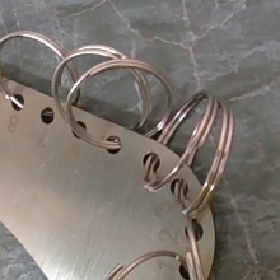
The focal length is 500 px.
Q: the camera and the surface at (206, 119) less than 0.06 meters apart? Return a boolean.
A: false
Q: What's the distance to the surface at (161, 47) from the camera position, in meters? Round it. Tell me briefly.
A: The z-distance from the camera to the surface at (161, 47) is 0.11 meters.
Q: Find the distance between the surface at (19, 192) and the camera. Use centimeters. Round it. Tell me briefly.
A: The estimated depth of the surface at (19, 192) from the camera is 13 centimeters.
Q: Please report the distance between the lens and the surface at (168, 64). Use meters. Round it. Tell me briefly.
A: Seen from the camera, the surface at (168, 64) lies at a depth of 0.11 meters.
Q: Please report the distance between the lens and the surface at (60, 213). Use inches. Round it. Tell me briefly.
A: The depth of the surface at (60, 213) is 5 inches.
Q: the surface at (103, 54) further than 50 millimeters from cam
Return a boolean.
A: true
